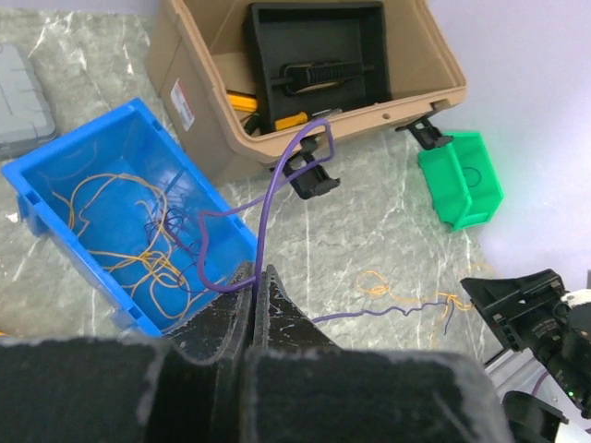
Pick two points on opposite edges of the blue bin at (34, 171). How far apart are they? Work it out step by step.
Real size ≈ 15.2 cm
Opposite edges: (76, 260), (192, 162)
Size in the image = √((192 − 76)² + (260 − 162)²) = 152 px
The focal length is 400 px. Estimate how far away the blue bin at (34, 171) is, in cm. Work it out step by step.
Depth = focal length × real size ÷ size in the image = 400 × 15.2 ÷ 152 = 40.0 cm
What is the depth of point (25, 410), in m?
0.030
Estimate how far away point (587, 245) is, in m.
0.699
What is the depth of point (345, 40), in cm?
68.1
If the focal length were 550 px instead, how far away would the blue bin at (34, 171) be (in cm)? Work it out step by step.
Depth = focal length × real size ÷ size in the image = 550 × 15.2 ÷ 152 = 55.0 cm
